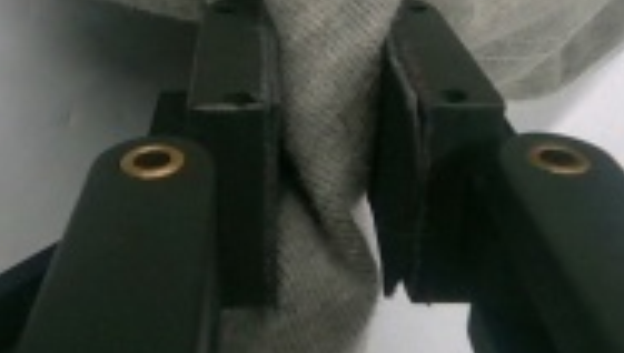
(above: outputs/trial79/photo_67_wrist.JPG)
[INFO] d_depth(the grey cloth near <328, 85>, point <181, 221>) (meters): 0.029
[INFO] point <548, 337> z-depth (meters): 0.068
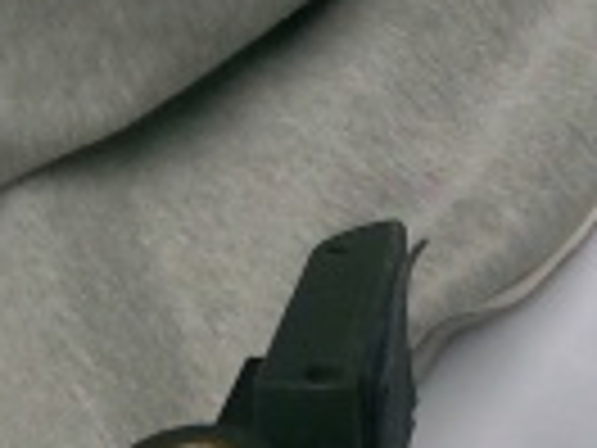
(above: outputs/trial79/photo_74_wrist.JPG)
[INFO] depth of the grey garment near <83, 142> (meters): 0.202
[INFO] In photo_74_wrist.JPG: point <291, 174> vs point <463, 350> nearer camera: point <463, 350>
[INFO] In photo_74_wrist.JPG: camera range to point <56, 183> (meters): 0.203
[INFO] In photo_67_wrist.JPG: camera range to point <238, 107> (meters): 0.082
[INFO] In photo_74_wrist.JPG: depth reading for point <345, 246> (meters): 0.098
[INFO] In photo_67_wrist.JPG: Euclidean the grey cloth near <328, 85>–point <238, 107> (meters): 0.020
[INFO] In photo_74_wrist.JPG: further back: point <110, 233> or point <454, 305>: point <110, 233>
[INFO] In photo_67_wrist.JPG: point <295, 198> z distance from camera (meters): 0.101
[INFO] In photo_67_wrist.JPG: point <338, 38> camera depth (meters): 0.099
